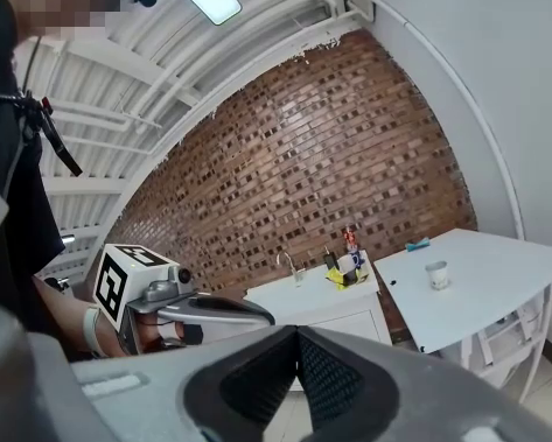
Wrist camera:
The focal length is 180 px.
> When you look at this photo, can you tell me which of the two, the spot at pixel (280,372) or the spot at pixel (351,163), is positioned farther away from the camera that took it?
the spot at pixel (351,163)
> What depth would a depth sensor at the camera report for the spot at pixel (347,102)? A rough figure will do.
approximately 1.08 m
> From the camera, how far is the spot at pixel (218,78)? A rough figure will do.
approximately 1.59 m
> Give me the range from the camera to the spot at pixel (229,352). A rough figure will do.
approximately 0.07 m
